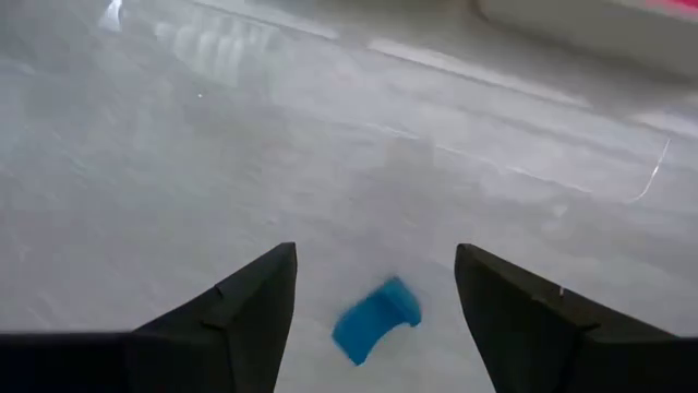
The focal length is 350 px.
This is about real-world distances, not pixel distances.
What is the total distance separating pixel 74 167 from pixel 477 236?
0.351 metres

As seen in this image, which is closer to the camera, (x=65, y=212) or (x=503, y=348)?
(x=503, y=348)

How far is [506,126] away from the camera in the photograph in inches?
9.82

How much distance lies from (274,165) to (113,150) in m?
0.149

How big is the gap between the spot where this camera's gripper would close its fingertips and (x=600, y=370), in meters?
0.061

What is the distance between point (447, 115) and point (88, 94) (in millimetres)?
305

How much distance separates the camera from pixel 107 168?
1.022ft

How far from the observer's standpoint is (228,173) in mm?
291

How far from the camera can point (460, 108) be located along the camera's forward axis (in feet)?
0.833

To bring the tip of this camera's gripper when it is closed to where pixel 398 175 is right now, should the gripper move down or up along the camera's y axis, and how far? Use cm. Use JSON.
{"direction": "up", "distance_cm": 3.5}

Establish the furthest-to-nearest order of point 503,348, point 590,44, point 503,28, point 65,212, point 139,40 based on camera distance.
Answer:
point 65,212, point 139,40, point 503,28, point 590,44, point 503,348

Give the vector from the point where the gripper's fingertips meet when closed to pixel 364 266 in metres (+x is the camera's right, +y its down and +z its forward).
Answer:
(0.001, 0.036, 0.169)

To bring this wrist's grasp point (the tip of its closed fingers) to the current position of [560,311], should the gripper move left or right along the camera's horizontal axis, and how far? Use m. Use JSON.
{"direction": "right", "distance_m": 0.028}

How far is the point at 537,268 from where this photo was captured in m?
0.256

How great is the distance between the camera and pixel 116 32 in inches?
11.67

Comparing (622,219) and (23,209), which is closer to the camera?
(622,219)

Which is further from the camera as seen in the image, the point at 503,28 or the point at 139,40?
the point at 139,40

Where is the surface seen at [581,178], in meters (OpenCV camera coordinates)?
(0.161, -0.013, 0.245)

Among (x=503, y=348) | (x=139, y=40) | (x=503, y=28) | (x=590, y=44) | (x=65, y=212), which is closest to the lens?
(x=503, y=348)

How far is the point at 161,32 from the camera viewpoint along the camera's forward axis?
289 millimetres

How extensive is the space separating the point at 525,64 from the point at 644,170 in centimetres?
10.7

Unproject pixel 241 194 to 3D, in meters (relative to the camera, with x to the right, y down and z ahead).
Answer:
(-0.089, -0.002, 0.291)

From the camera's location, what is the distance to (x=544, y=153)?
0.811ft

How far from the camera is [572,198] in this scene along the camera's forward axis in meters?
0.247

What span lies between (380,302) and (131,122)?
0.257 m

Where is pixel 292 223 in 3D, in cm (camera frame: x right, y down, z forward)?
(-4.6, 2.1, 28.5)

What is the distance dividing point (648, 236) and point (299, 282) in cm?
25.4
